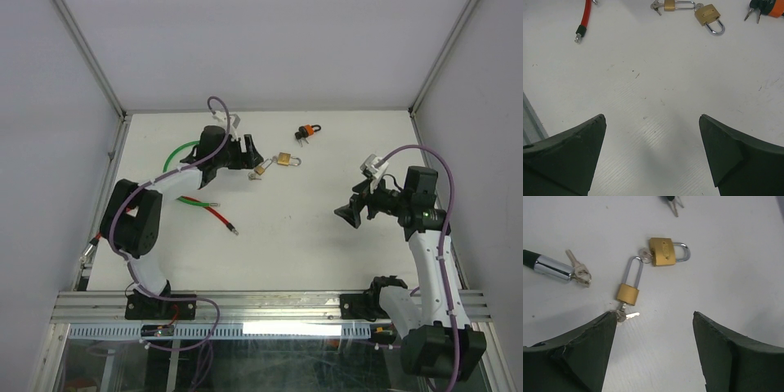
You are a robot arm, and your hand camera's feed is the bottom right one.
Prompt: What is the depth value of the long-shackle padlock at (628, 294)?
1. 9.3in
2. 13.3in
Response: 1

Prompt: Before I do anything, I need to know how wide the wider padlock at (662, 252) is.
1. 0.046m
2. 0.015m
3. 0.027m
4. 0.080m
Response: 1

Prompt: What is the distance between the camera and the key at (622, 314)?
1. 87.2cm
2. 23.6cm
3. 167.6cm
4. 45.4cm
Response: 2

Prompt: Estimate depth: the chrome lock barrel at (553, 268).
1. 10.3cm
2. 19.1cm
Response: 2

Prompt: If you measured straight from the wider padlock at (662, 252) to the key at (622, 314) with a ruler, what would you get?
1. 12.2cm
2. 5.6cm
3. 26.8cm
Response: 1

